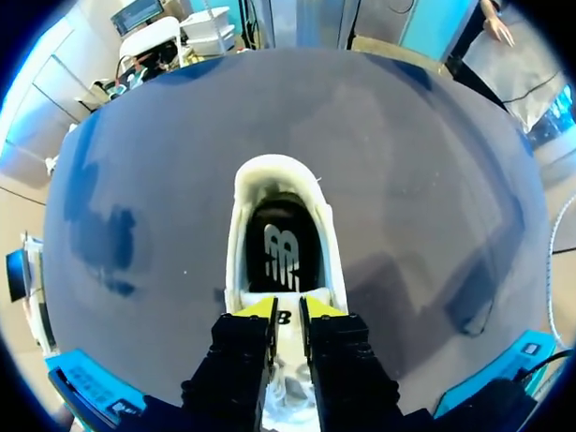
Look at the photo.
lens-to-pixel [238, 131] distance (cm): 24.1
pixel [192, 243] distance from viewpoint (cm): 21.3
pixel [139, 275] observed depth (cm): 20.8
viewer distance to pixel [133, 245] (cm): 21.7
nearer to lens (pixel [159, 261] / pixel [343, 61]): pixel [159, 261]
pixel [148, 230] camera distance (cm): 21.9
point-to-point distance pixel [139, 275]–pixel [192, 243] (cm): 10.6
